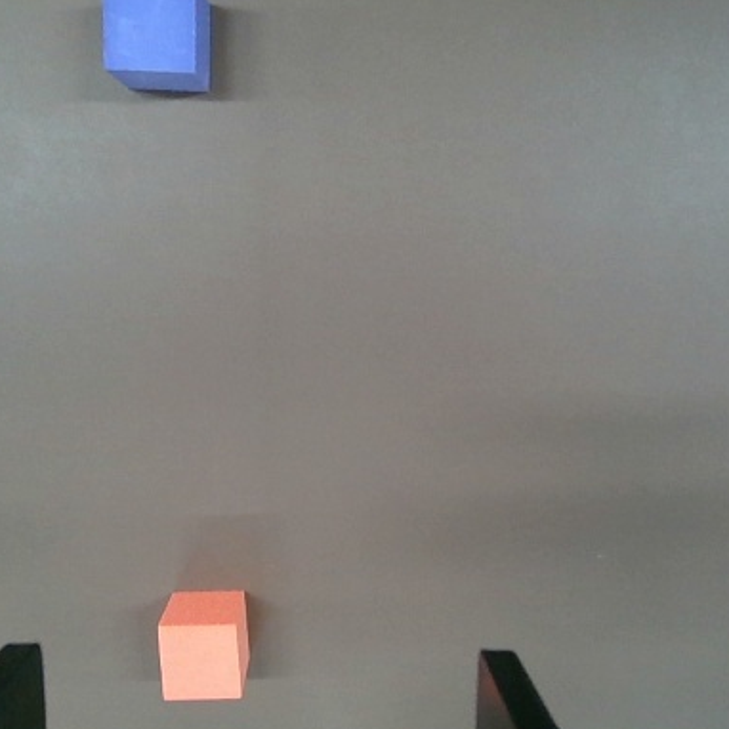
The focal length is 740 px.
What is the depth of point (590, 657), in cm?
62.7
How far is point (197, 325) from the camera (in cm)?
56.9
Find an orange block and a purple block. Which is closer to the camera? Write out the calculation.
Orange block: at (205, 644), depth ≈ 56.2 cm
Purple block: at (155, 29), depth ≈ 47.1 cm
Depths: 47.1 < 56.2
Closer: purple block
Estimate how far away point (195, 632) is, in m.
0.561
